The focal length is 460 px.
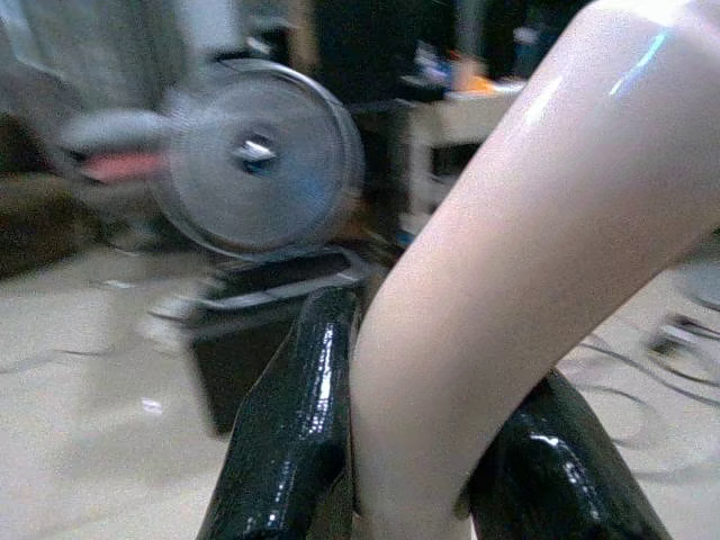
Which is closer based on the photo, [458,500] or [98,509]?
[458,500]

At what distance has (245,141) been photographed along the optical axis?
0.972 m

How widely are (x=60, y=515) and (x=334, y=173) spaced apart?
0.895 m

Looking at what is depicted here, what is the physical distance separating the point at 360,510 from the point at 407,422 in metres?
0.019

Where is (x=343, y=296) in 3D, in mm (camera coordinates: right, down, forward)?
(-3, 6, 83)

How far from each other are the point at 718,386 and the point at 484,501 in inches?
52.96

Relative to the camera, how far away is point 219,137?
3.198ft

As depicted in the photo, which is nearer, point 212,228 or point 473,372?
point 473,372

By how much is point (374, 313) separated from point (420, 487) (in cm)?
2.5

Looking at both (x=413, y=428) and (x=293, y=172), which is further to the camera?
(x=293, y=172)

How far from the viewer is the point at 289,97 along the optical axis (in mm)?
1004

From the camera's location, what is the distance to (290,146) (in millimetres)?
991

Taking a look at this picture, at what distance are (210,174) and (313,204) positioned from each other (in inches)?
8.98

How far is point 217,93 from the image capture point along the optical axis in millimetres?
972

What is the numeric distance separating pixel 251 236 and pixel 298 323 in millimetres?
959

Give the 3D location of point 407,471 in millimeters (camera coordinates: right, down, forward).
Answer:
(7, 29, 63)

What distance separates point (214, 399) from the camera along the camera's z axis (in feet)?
3.258

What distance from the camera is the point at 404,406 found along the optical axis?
0.060 metres

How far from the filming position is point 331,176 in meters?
1.014

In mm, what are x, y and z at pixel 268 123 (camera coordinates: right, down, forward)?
(-200, -309, 986)

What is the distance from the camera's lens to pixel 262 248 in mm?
1008
